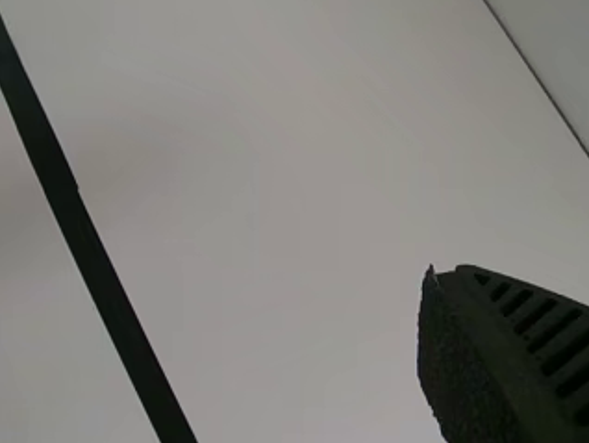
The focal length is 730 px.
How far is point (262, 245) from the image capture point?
0.43m

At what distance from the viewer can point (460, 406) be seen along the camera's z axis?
0.328 ft

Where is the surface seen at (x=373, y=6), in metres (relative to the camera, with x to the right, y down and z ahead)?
(0.052, -0.143, 0.498)

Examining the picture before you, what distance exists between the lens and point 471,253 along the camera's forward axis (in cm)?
45.2

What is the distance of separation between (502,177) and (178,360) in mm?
232

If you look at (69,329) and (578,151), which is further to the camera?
(578,151)

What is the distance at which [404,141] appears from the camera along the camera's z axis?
1.539ft

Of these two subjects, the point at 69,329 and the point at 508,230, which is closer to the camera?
the point at 69,329

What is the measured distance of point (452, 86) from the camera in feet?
1.60

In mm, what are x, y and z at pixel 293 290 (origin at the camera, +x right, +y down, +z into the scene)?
(-1, 40, 426)

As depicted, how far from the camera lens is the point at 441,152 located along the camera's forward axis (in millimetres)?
471

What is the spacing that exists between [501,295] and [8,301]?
1.146ft

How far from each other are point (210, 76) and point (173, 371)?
0.612ft

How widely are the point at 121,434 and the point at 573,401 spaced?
34.0 cm

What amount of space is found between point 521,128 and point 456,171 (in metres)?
0.06

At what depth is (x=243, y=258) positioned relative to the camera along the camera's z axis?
1.403ft

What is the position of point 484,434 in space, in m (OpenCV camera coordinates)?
(0.023, 0.026, 0.091)

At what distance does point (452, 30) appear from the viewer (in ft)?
1.65

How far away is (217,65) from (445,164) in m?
0.16

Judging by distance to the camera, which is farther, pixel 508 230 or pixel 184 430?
pixel 508 230

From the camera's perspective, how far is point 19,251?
40.7 centimetres
